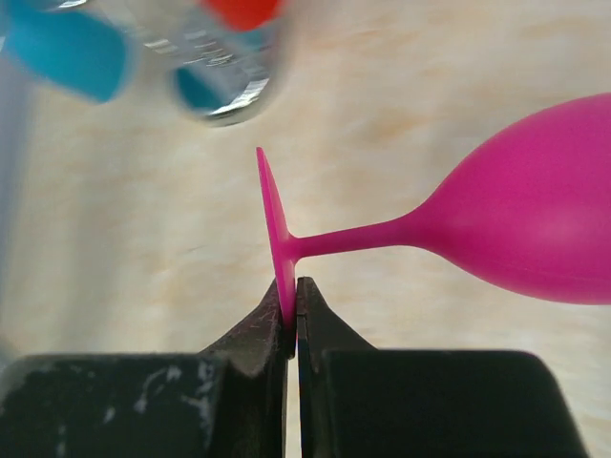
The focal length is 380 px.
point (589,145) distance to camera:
0.113 m.
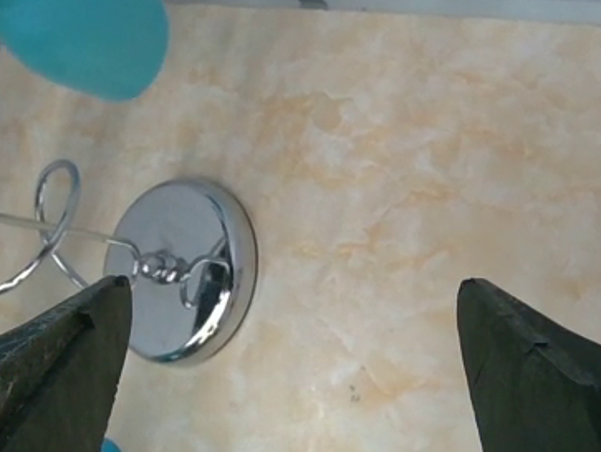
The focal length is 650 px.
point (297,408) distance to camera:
0.447 m.
